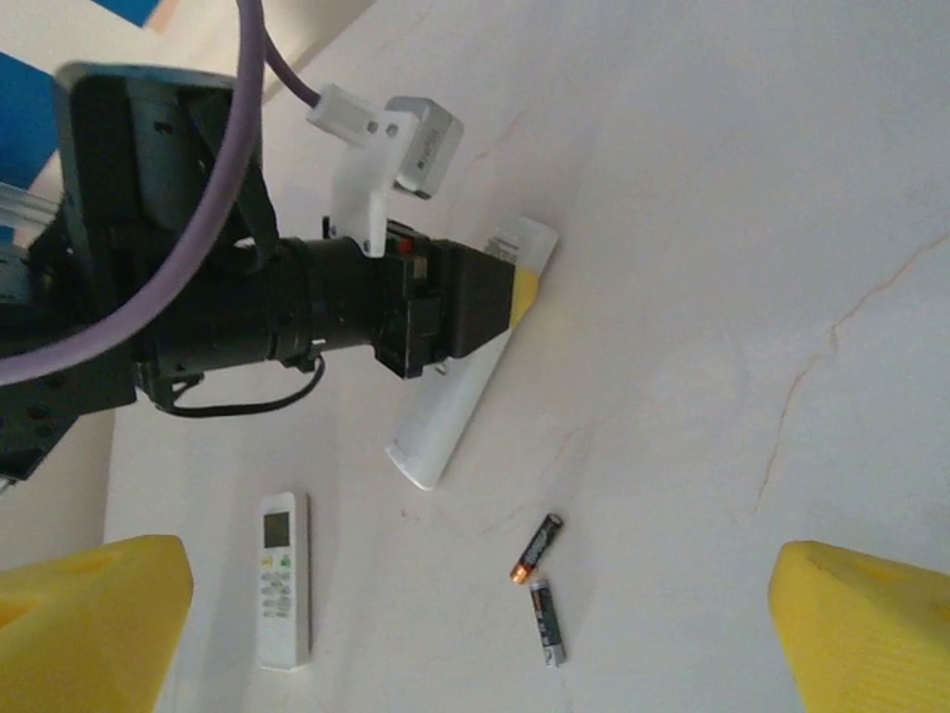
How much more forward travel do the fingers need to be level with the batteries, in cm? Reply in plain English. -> About 16.7cm.
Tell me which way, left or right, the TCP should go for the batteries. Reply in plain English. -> It's right for the batteries.
